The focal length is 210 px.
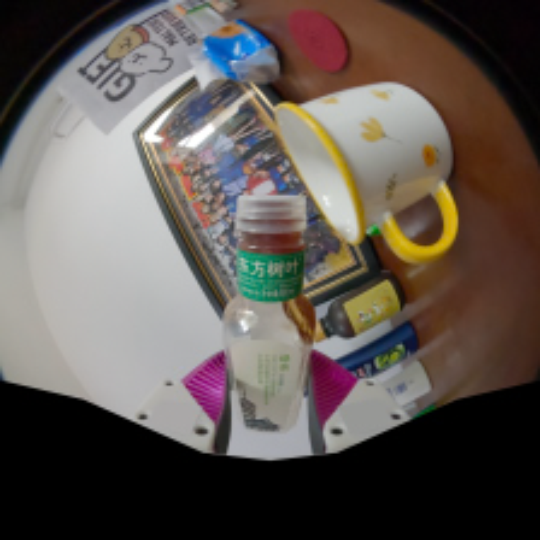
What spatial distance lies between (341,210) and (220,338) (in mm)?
473

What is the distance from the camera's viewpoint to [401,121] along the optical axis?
6.5cm

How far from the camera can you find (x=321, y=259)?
376 millimetres

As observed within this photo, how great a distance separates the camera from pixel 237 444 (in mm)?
558

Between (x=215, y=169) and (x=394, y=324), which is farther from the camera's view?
(x=394, y=324)

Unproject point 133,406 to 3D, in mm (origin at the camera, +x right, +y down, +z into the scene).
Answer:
(-624, 624, 629)

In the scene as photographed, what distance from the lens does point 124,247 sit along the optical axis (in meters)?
0.496

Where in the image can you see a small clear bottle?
(266, 314)

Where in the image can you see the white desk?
(73,266)

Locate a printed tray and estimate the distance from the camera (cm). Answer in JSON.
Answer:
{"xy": [206, 165], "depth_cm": 38.0}

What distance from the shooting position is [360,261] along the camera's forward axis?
1.159 ft

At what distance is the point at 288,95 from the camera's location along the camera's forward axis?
273mm

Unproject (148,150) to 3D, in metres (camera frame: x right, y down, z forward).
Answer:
(-0.305, -0.293, 0.392)

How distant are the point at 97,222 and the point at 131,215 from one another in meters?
0.178

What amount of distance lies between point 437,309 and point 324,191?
196mm

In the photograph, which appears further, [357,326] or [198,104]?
[198,104]

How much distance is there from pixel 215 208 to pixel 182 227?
89mm

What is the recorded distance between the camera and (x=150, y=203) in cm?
46.1

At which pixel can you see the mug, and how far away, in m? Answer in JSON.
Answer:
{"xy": [374, 160], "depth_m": 0.071}

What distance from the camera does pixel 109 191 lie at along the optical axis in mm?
465

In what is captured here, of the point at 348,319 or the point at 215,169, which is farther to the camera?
the point at 215,169
